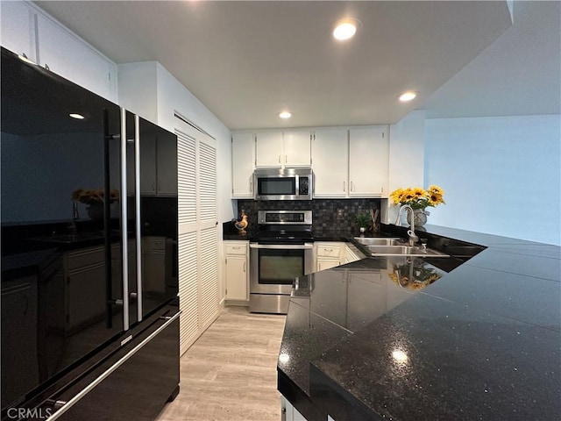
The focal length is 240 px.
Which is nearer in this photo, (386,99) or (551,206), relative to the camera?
(386,99)

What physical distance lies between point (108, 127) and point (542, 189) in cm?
478

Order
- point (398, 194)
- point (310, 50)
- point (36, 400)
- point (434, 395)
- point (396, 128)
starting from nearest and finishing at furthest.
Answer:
1. point (434, 395)
2. point (36, 400)
3. point (310, 50)
4. point (398, 194)
5. point (396, 128)

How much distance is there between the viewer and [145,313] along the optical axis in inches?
50.4

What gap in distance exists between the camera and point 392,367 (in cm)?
40

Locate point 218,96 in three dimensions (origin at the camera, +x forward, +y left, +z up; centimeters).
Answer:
(223, 57, 106)

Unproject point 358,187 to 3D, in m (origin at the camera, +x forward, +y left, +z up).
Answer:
(3.18, -1.03, 0.31)

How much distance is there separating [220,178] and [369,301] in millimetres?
2346

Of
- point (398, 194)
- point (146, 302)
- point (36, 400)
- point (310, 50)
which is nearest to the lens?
point (36, 400)

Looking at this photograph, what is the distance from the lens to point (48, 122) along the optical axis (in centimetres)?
79

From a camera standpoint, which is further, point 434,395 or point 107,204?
point 107,204

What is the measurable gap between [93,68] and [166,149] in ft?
2.46

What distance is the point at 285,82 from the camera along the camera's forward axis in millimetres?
1959

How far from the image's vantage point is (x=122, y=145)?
1.11 meters

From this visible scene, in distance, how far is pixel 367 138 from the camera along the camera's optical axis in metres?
3.13

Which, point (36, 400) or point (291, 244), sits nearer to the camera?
point (36, 400)

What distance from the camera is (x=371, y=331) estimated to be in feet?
1.73

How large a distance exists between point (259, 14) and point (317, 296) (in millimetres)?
1438

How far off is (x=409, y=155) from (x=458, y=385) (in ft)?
10.4

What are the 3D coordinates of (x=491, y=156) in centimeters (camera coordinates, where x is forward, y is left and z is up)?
(329, -288, 74)

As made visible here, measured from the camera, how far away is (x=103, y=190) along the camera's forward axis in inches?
39.9

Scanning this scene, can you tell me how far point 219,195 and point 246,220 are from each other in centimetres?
70

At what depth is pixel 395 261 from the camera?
5.55ft
